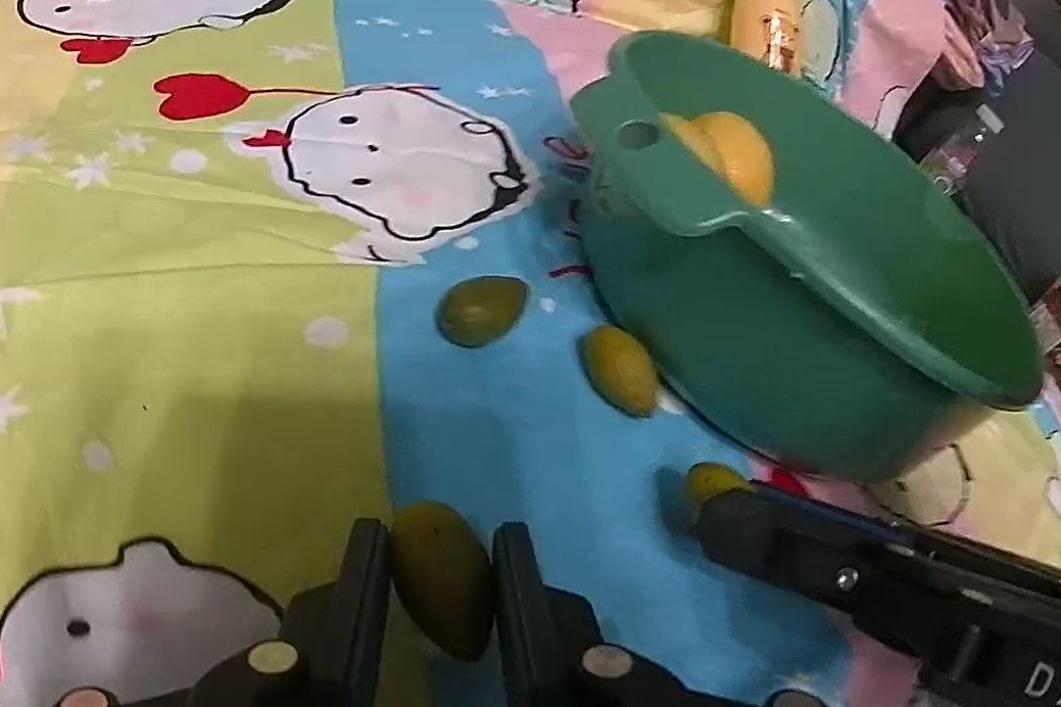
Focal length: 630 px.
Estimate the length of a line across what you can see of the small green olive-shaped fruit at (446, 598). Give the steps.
Physical size ≈ 3.2 cm
Endpoints: (431, 501), (456, 660)
Apparent size = √((456 − 431)² + (660 − 501)²) = 161 px
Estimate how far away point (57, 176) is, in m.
0.17
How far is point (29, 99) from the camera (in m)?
0.19
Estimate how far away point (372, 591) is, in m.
0.10
